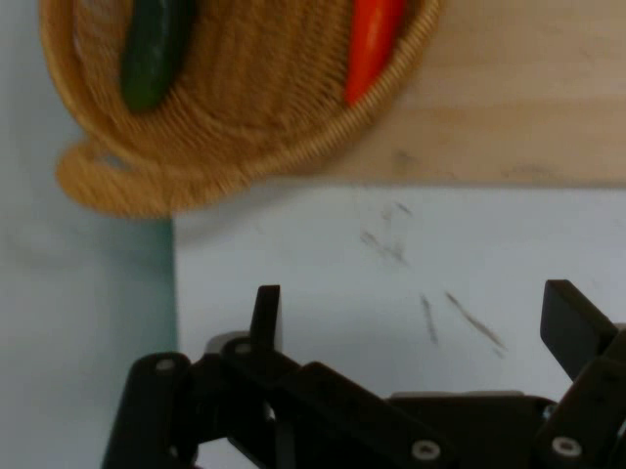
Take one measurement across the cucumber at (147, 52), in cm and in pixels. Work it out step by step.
Real size ≈ 3.7 cm
Edges: (125, 47), (182, 60)
Apparent size = √((182 − 125)² + (60 − 47)²) = 58 px
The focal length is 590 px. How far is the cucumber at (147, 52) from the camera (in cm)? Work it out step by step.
Depth = focal length × real size / apparent size = 590 × 3.7 / 58 = 37.6 cm
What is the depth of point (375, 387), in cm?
38.9
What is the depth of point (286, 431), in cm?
11.8
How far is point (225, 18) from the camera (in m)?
0.407
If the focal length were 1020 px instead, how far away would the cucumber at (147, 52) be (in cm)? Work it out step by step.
Depth = focal length × real size / apparent size = 1020 × 3.7 / 58 = 65.1 cm
